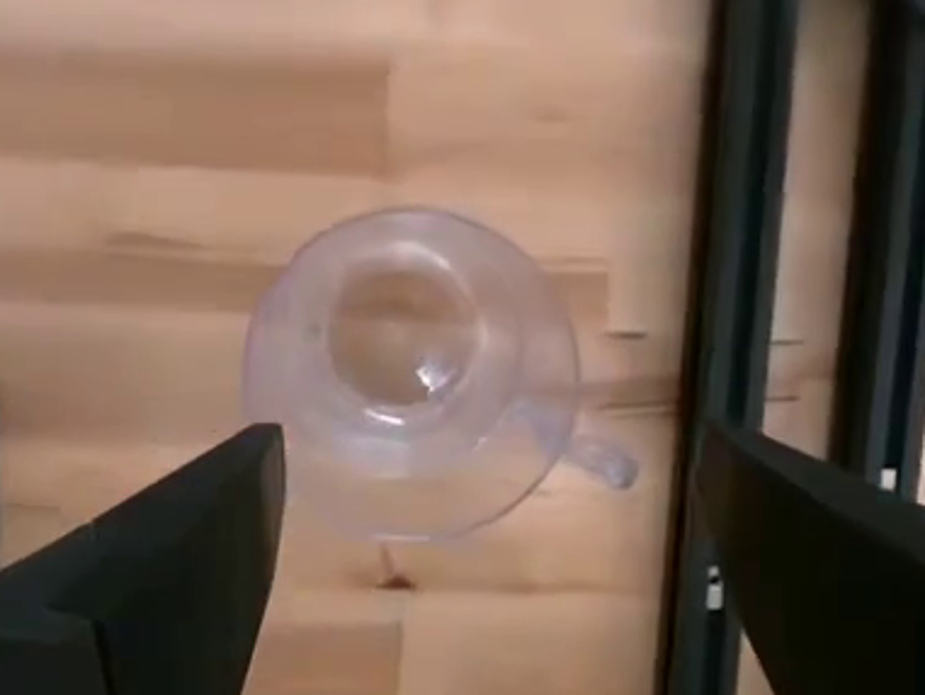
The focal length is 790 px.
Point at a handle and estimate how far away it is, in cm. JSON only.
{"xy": [591, 453], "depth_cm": 26.5}
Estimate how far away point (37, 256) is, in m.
0.241
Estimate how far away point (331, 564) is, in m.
0.260
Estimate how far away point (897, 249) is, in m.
0.253
